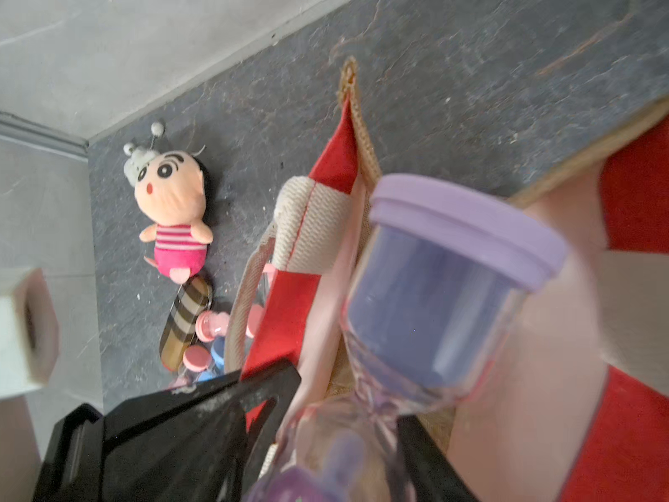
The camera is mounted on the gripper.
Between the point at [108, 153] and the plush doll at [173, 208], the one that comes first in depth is the plush doll at [173, 208].
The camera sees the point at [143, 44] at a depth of 419 millimeters.
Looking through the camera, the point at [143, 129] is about 529 millimeters away.
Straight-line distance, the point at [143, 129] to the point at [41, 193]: 289 millimeters.
